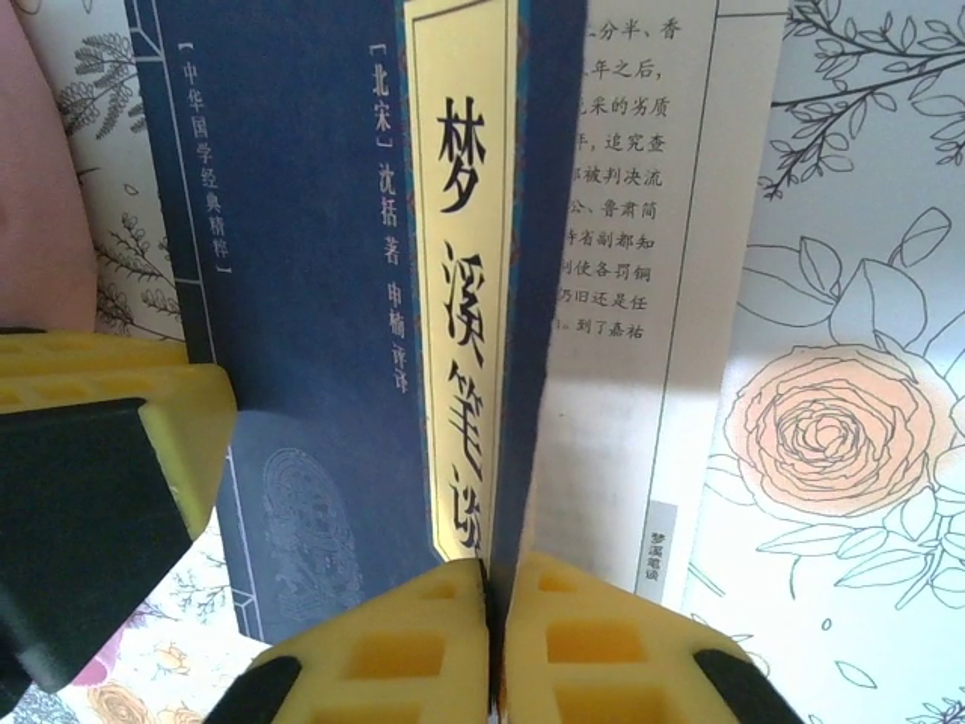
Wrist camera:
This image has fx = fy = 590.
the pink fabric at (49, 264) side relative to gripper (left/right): left
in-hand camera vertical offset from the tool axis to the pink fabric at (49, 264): up by 0.032 m
